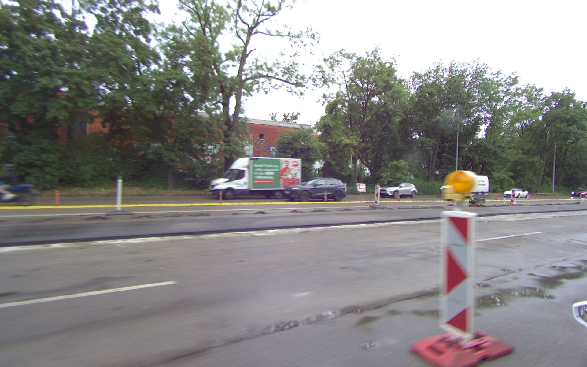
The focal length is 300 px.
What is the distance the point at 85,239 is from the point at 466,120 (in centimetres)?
5220

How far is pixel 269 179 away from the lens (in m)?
21.9

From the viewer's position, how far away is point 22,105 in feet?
52.3

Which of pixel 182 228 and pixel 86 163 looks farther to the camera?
pixel 86 163

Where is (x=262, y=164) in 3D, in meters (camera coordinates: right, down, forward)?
(-2.38, -1.41, 21.48)

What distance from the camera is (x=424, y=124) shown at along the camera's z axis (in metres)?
35.5

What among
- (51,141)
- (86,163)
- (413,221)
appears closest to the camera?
(413,221)

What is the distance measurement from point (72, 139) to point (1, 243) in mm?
16458

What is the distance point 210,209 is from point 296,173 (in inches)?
428

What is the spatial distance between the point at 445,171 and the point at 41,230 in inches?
1709

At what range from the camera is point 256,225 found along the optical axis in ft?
30.9

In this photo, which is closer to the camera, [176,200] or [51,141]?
[176,200]

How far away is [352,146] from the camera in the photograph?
123ft

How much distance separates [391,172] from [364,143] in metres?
4.45

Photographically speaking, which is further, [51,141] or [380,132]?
[380,132]

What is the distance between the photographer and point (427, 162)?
124ft

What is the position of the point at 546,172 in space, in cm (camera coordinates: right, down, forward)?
(5436, -285, 6518)

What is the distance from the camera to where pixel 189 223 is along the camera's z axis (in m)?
9.20

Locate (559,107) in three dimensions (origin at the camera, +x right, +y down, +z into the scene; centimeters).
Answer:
(4274, -1218, 4873)

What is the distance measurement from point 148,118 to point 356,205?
1578 cm

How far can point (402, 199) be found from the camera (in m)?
23.8

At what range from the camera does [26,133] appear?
16799 mm

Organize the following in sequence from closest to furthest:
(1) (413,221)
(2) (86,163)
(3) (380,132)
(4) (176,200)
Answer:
(1) (413,221), (4) (176,200), (2) (86,163), (3) (380,132)
